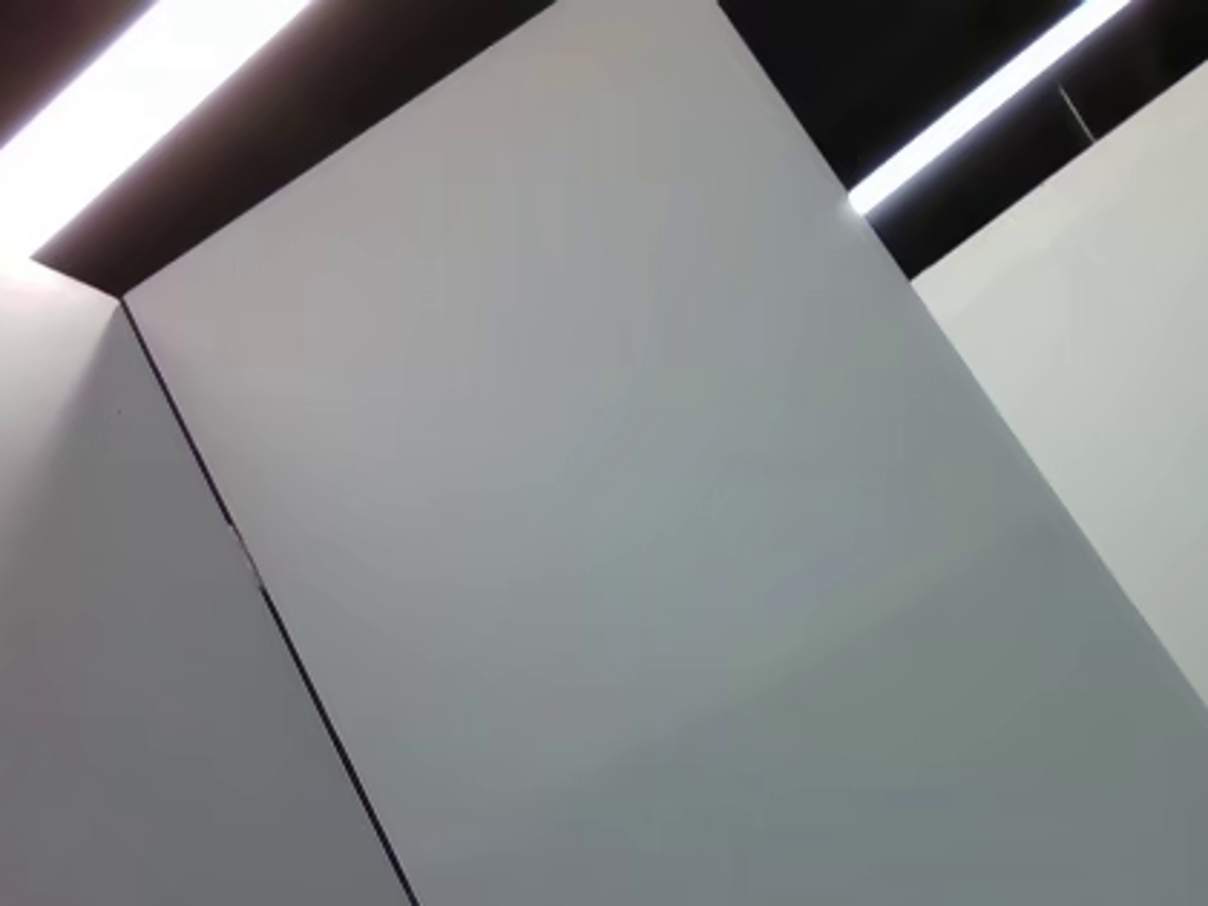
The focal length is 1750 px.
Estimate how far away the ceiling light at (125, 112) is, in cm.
350.0
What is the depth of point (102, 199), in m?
3.598
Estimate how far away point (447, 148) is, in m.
1.106
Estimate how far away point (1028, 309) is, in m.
2.968
